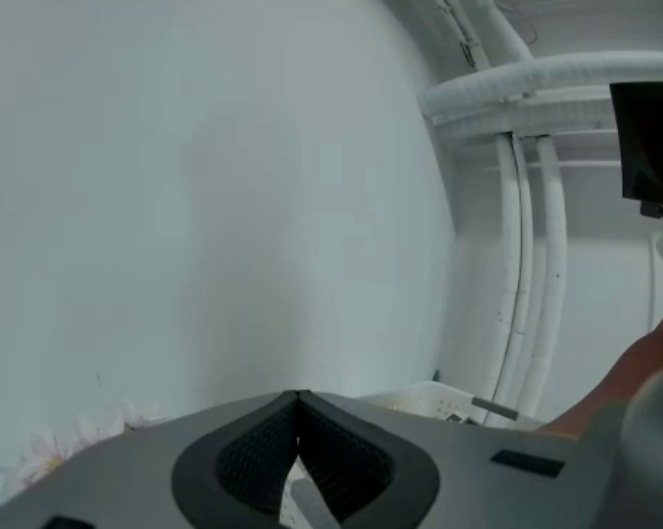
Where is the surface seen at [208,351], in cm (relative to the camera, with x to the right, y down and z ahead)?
(-18.9, 13.5, 28.9)

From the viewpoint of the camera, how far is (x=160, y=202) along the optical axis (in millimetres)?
244

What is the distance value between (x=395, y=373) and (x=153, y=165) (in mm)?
874

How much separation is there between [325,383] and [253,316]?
26.3cm

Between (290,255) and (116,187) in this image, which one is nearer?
(116,187)

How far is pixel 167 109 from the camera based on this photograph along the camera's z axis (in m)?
0.24

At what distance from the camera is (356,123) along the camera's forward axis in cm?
55.1

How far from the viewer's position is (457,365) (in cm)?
102.4

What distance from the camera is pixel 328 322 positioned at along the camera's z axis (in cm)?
48.1

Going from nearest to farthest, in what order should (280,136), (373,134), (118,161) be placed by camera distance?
1. (118,161)
2. (280,136)
3. (373,134)

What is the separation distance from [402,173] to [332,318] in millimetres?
546

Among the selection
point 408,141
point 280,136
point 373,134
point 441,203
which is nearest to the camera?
point 280,136

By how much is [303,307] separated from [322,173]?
0.29m

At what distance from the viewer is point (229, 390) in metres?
0.31

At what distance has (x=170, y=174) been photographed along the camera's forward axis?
0.25m

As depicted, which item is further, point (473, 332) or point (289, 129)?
point (473, 332)

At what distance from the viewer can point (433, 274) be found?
0.92m

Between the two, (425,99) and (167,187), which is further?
(425,99)

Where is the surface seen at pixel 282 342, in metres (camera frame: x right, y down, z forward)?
(-0.092, 0.149, 0.391)

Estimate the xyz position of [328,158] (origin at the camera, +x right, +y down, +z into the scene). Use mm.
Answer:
(-2, -240, 477)

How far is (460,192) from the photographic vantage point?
1175 millimetres

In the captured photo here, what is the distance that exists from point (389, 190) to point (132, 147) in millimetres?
631

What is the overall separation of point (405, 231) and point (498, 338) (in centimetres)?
73.7
